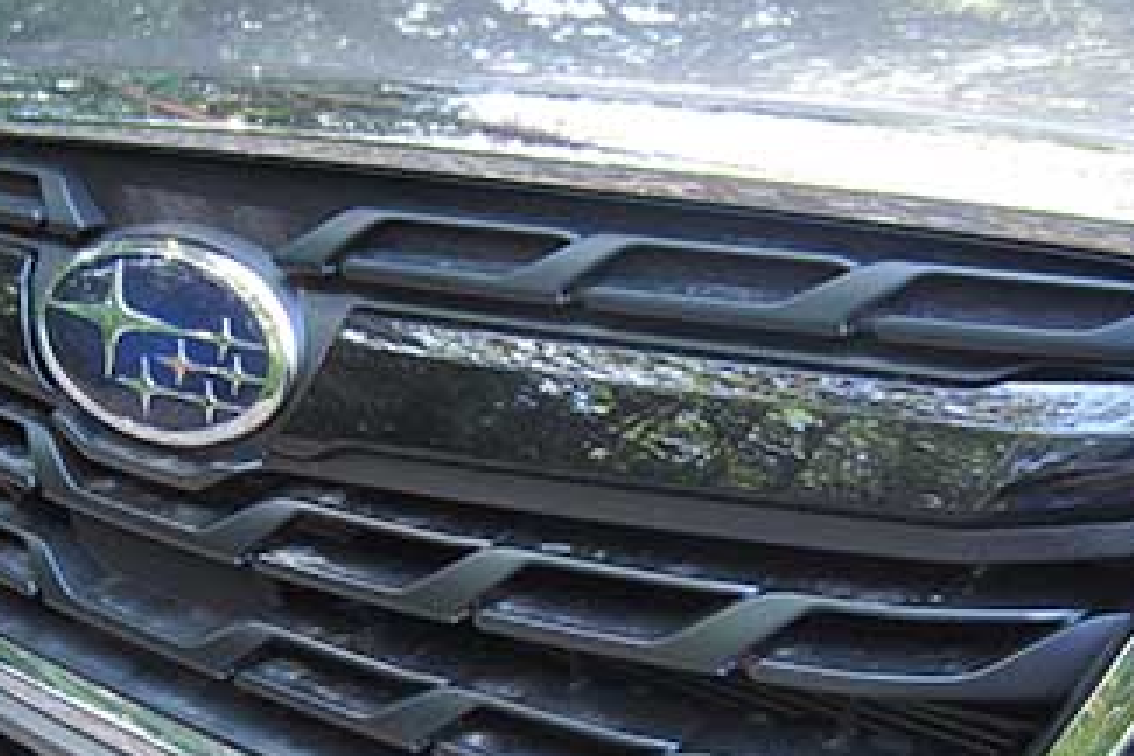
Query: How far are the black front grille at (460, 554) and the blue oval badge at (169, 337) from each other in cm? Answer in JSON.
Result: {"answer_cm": 15.9}
